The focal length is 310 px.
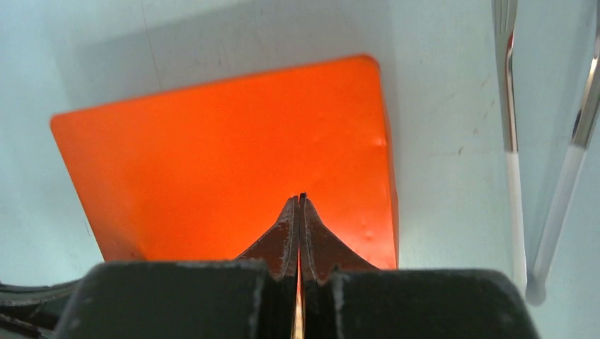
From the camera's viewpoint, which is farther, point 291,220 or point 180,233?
point 180,233

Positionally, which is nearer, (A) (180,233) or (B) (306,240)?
(B) (306,240)

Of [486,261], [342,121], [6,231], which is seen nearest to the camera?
[342,121]

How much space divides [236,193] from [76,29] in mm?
288

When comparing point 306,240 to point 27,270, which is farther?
point 27,270

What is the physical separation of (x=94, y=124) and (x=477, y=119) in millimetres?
347

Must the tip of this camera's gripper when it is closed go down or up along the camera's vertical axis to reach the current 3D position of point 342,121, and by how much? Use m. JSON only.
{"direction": "up", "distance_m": 0.052}

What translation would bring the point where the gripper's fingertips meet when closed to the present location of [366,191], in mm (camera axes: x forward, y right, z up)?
(81, 50, 0)

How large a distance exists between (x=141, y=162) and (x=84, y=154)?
0.067 m

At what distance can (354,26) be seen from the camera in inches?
10.58

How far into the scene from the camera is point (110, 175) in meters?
0.298

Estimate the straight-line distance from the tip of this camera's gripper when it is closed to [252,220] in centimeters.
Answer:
12.8

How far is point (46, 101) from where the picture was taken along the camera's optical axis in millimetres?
391

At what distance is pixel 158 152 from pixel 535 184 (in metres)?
0.334

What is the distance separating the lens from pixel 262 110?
0.236 m

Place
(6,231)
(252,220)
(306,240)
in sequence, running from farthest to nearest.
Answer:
1. (6,231)
2. (252,220)
3. (306,240)

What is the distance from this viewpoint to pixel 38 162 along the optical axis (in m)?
0.426

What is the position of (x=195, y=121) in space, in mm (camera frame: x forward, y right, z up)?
(254, -89, 41)

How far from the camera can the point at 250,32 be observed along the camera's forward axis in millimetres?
296

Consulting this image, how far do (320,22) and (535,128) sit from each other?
20.6 centimetres

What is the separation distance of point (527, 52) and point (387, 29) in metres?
0.112

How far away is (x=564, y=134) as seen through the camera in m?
0.248

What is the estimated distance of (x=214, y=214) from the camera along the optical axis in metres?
0.278

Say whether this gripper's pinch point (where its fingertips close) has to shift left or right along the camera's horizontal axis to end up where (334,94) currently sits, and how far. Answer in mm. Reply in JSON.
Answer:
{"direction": "right", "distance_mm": 24}

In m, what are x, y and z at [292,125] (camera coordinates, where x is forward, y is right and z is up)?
(0.232, -0.008, 0.034)

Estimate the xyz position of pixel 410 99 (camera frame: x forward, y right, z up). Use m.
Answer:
(0.273, 0.097, 0.063)

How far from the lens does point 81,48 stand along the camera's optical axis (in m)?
0.354
